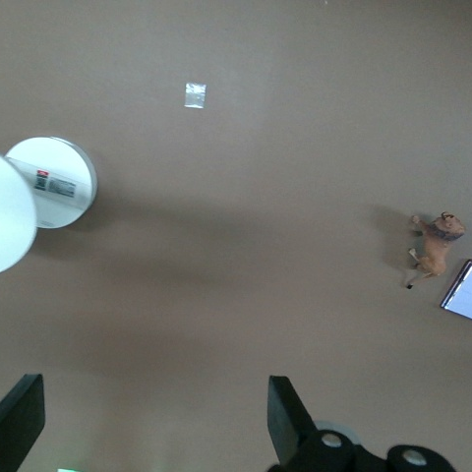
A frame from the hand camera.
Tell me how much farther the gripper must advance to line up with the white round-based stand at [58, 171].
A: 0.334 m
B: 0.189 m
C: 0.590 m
A
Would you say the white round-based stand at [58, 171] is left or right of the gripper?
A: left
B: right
A
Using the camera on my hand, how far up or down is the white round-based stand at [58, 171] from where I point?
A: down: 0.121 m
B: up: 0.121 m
B
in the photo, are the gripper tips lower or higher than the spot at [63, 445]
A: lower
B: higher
B
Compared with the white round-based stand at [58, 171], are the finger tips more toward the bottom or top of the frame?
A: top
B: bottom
B
